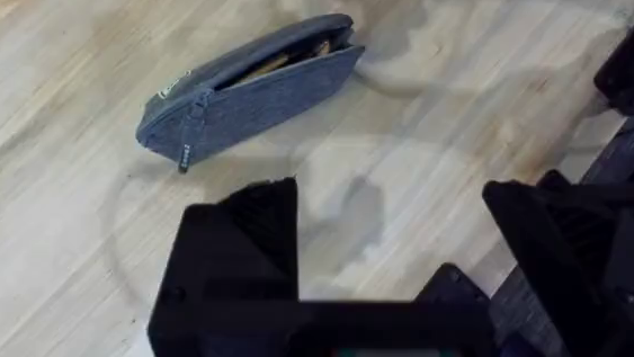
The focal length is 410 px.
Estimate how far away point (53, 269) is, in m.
0.40
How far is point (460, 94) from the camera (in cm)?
48.7
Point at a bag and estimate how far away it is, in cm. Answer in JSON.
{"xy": [235, 97], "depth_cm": 35.4}
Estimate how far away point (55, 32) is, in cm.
41.6
